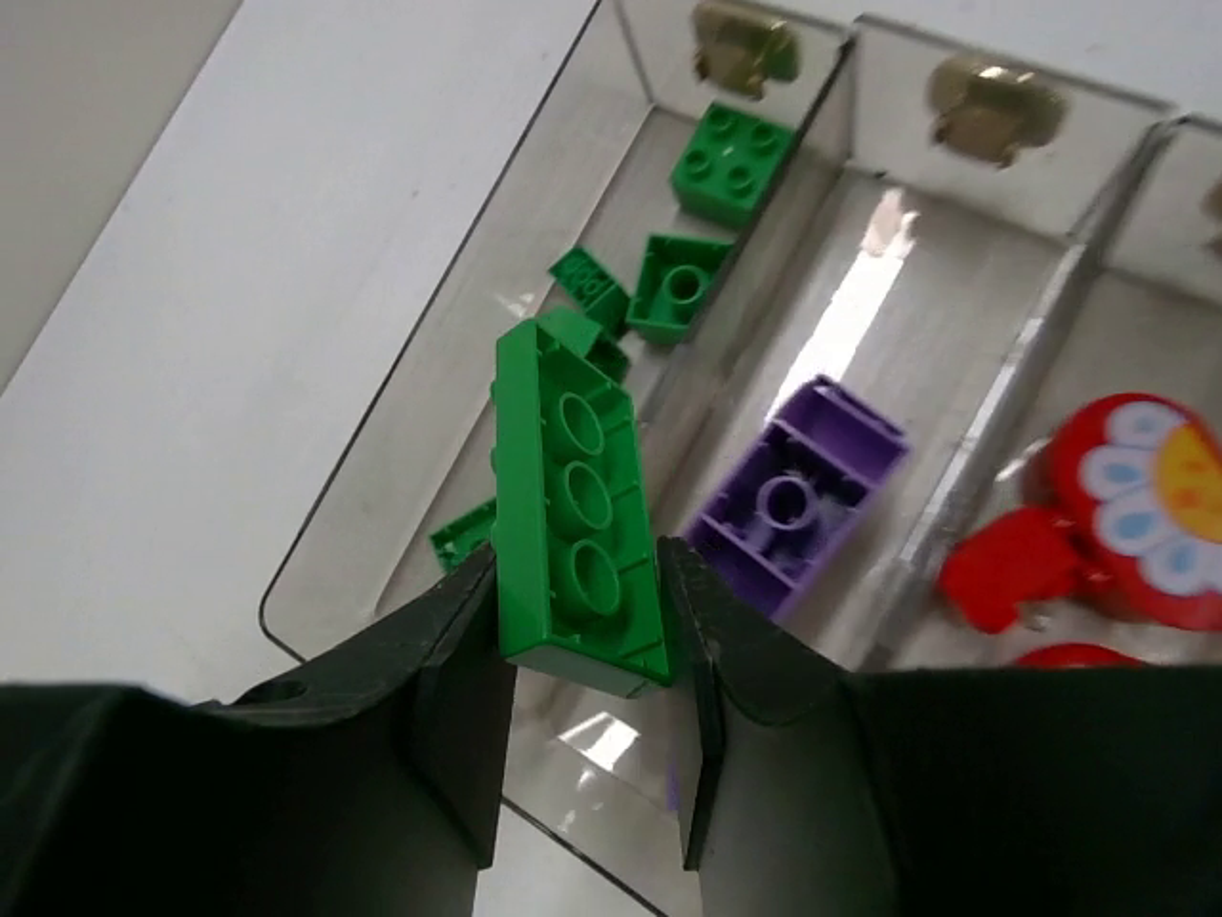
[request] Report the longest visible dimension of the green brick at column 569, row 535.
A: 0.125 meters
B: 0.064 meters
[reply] B
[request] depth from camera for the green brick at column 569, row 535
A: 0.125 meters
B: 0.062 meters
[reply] A
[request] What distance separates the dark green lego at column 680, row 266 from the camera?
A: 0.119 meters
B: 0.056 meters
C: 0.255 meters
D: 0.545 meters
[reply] C
